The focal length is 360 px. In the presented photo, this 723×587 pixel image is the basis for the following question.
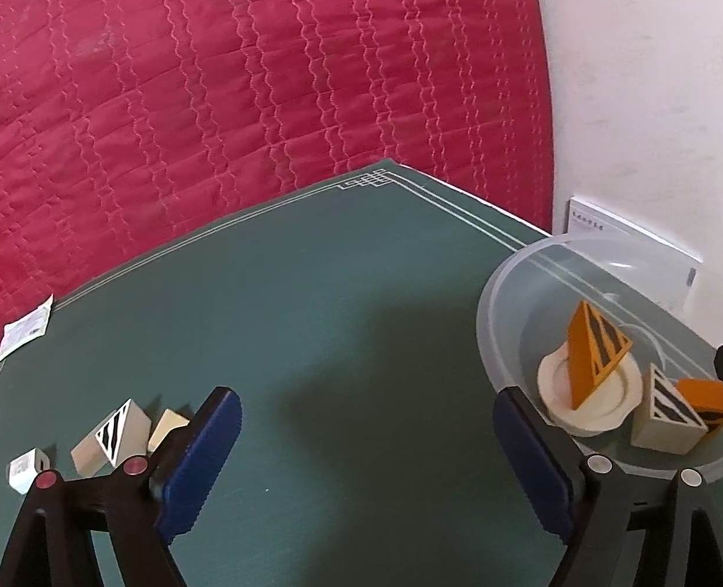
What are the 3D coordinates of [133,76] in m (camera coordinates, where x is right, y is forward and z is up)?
(-0.352, 0.395, 0.331)

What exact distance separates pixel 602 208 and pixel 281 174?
2.535ft

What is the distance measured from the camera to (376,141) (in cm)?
61.6

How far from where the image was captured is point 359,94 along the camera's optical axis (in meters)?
0.561

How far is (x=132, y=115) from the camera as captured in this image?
0.427m

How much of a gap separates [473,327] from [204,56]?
1.760ft

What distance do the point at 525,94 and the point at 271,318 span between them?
29.96 inches

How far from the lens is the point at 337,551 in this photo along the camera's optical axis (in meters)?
0.148

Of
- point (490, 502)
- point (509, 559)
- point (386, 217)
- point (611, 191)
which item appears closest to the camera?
point (509, 559)

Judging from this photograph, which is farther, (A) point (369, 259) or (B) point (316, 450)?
(A) point (369, 259)

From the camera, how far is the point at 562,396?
0.169 m

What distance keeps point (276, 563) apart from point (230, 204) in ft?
1.760

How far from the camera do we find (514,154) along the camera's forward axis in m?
0.748

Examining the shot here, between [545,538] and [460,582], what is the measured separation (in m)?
0.047

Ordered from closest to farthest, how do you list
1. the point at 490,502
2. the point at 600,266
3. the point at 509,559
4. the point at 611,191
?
1. the point at 509,559
2. the point at 490,502
3. the point at 600,266
4. the point at 611,191

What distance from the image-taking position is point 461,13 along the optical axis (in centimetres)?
53.5

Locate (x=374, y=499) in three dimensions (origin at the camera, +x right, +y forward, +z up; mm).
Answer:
(6, 170, -110)

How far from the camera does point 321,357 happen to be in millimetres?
263

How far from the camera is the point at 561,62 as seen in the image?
648mm

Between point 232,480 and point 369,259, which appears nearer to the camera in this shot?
point 232,480

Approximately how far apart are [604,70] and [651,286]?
0.656 m

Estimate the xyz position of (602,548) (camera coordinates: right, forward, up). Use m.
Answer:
(0.044, 0.043, -0.048)

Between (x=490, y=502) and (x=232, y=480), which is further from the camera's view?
(x=232, y=480)
